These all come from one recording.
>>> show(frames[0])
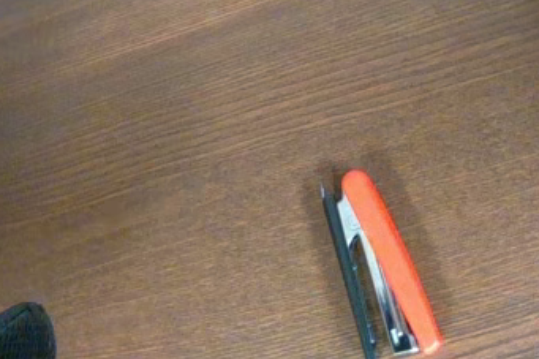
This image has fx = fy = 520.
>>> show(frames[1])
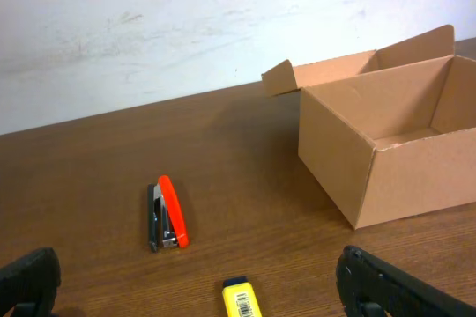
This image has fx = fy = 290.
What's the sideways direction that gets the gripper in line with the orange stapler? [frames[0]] Right.
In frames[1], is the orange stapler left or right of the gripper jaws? Left.
